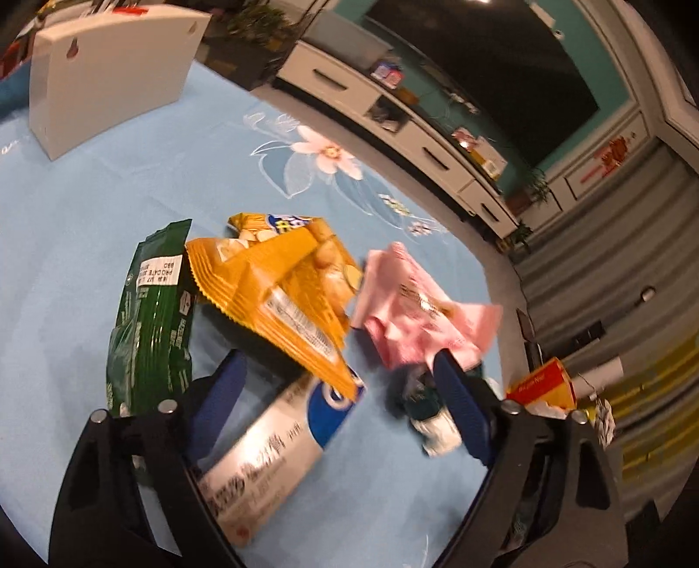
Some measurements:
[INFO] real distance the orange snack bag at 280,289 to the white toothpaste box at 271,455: 0.087 meters.
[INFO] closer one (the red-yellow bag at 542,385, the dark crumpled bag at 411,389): The dark crumpled bag.
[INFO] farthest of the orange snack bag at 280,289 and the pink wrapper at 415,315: The pink wrapper.
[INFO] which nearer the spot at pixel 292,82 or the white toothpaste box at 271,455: The white toothpaste box at 271,455.
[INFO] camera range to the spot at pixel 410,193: 1.542 meters.
